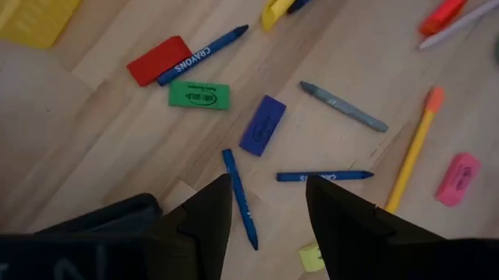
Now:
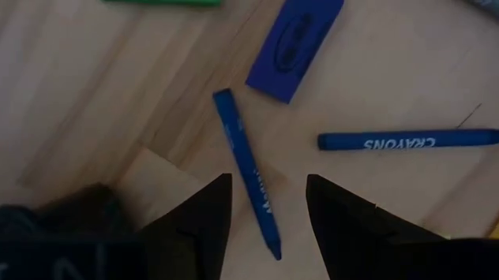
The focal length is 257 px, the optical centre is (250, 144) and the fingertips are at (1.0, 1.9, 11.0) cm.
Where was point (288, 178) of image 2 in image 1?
[261, 198]
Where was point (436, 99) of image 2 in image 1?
[335, 155]
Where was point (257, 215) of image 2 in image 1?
[243, 219]
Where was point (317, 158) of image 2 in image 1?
[275, 186]
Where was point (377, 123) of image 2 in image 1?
[306, 167]
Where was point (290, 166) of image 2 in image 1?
[261, 191]
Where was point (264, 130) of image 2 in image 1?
[247, 171]
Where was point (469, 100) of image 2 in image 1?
[351, 155]
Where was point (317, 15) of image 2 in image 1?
[272, 116]
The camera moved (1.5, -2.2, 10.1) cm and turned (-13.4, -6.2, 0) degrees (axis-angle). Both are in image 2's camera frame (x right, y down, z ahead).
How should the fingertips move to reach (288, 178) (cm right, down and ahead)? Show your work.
In image 1: (261, 198)
Lens distortion: small
Corrected for the turn = (261, 198) rotated by (13.4, 6.2, 0) degrees = (289, 137)
Disparity in y = 137 − 178 = -41 px
Pixels from centre = 137 − 144 = -7 px
Depth = (focal length × move down − pixels from centre × move ahead) / disparity = (257 × (-2.2) − (-7) × 10.1) / (-41) = (-565.4 − (-70.7)) / (-41) = -494.7 / (-41) = 12.1 cm
Right of the camera = (x − centre x) × depth / focal length = (288 − 250) × 12.1 / 257 = 1.8 cm
Down from the camera = (y − centre y) × depth / focal length = (178 − 144) × 12.1 / 257 = 1.6 cm
Offset = (right, down, depth) − fingertips = (1.8, 1.6, 12.1) − (1.0, 1.9, 11.0) = (0.8, -0.3, 1.1) cm
If I closed now, would that point be between the fingertips? maybe
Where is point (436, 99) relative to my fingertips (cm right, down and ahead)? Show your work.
In image 1: (335, 155)
Lens distortion: small
Corrected for the turn = (335, 155) rotated by (13.4, 6.2, 0) degrees = (369, 93)
Disparity in x = 369 − 436 = -67 px
Pixels from centre = 369 − 250 = 119 px
Depth = (focal length × move right − pixels from centre × move ahead) / disparity = (257 × 1.5 − 119 × 10.1) / (-67) = (385.5 − 1201.9) / (-67) = -816.4 / (-67) = 12.2 cm
Right of the camera = (x − centre x) × depth / focal length = (436 − 250) × 12.2 / 257 = 8.8 cm
Down from the camera = (y − centre y) × depth / focal length = (99 − 144) × 12.2 / 257 = -2.1 cm
Offset = (right, down, depth) − fingertips = (8.8, -2.1, 12.2) − (1.0, 1.9, 11.0) = (7.8, -4.0, 1.2) cm
If I closed now, would that point be between the fingertips? no
